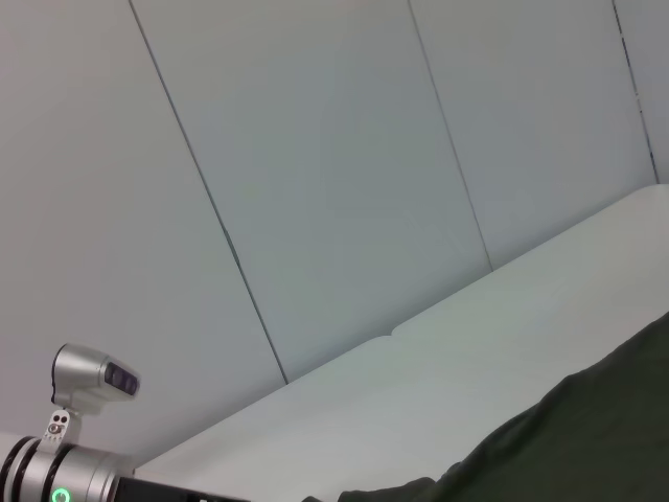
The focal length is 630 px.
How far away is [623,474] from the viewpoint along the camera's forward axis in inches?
18.08

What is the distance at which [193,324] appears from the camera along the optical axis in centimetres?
83.1

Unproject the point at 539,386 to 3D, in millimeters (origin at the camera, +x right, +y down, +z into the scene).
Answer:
(196, 130, 627)

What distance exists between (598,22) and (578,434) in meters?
0.793

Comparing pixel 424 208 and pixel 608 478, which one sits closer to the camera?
pixel 608 478

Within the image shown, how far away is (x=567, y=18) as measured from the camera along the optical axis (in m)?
1.036

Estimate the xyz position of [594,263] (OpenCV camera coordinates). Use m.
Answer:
(0.350, 0.013, 0.881)

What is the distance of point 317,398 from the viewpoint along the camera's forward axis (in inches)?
31.24

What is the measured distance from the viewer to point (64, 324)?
765 millimetres

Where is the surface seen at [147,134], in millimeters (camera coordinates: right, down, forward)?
(-239, -148, 789)

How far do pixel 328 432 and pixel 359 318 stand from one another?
0.847 feet

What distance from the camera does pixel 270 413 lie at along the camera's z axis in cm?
80.4

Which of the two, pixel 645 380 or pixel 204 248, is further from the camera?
pixel 204 248

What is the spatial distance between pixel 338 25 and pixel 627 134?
0.564 meters

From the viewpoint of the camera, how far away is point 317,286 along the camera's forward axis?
2.954 feet

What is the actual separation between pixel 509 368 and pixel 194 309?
403 millimetres

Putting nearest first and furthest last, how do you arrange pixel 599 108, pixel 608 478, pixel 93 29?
pixel 608 478, pixel 93 29, pixel 599 108

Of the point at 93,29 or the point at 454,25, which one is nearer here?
the point at 93,29

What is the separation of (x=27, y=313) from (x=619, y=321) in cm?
67.2

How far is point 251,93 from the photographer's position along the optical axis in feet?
2.750

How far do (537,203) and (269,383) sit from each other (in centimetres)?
53.0

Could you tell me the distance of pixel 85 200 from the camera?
0.765m

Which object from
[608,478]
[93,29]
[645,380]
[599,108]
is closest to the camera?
[608,478]
